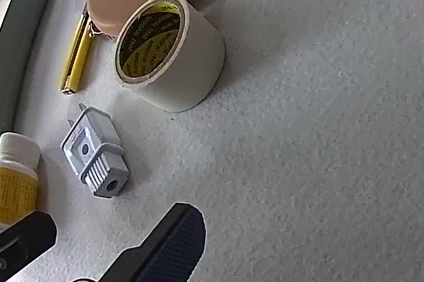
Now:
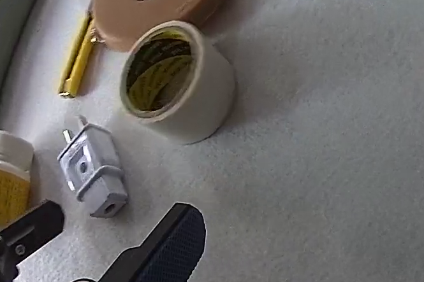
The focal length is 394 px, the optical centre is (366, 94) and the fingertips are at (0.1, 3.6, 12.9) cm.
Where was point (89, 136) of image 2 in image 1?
[89, 118]
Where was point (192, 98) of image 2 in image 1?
[181, 52]
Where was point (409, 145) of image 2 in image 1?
[395, 75]
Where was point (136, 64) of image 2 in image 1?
[128, 40]
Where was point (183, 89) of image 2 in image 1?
[174, 48]
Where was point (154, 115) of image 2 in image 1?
[147, 78]
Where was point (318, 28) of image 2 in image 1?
out of view
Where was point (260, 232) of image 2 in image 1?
[257, 182]
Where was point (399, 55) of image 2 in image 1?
out of view
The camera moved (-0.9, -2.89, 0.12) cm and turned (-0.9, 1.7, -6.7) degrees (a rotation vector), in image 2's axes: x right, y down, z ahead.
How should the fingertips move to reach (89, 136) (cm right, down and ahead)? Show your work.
In image 1: (89, 118)
Lens distortion: too large to triangulate
Depth ≈ 16.3 cm
Right of the camera ≈ -14.0 cm
Down from the camera ≈ 2.1 cm
From the fingertips = (right, down, depth) - fingertips = (-14.0, 2.1, 16.3) - (0.1, 3.6, 12.9) = (-14.1, -1.5, 3.4) cm
Between the fingers? no
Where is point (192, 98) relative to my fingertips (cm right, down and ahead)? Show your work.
In image 1: (181, 52)
Lens distortion: too large to triangulate
Depth ≈ 14.9 cm
Right of the camera ≈ -7.1 cm
Down from the camera ≈ 0.2 cm
From the fingertips = (right, down, depth) - fingertips = (-7.1, 0.2, 14.9) - (0.1, 3.6, 12.9) = (-7.2, -3.4, 2.0) cm
Between the fingers? no
